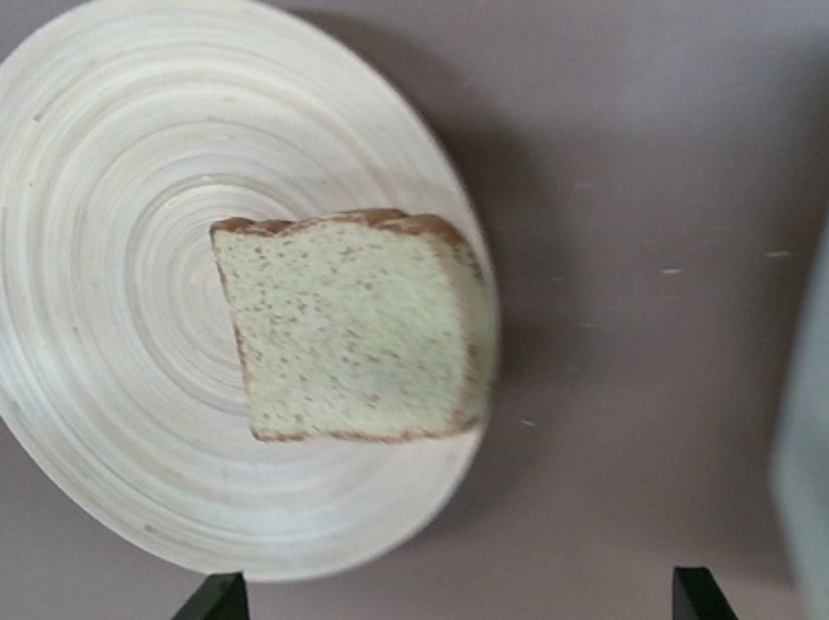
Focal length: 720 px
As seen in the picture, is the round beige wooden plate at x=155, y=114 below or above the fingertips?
above
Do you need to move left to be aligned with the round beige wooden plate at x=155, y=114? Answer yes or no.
yes
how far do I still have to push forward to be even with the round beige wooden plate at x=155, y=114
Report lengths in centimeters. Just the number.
20.4
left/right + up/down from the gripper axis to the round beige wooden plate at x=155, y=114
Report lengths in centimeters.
left 16.0, up 13.8
